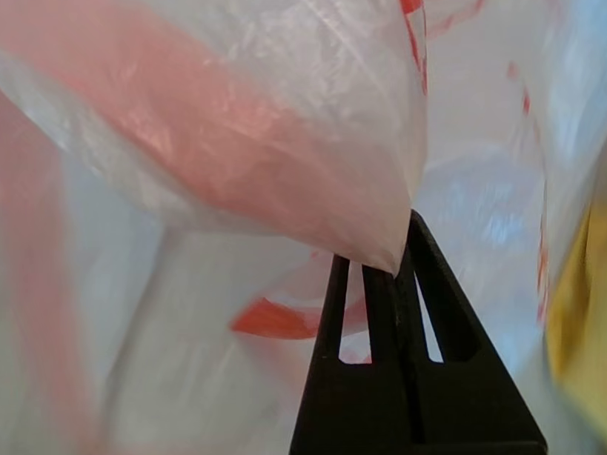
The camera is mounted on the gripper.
Tell me which of point (19,239) and point (559,180) sits nearer to the lens. -> point (19,239)
what's the real distance point (559,180) to point (19,239) -> approx. 0.405 m
Checking: how far is point (47,204) from my camera right now? -> approx. 0.292 m
Estimate depth: point (208,446). -> approx. 0.319 m
Find the distance between point (35,145) and the camera. -> approx. 0.291 m
Could you estimate how far point (61,196) is from the camera? -> approx. 0.293 m
Give me the depth of point (253,357). -> approx. 0.329 m
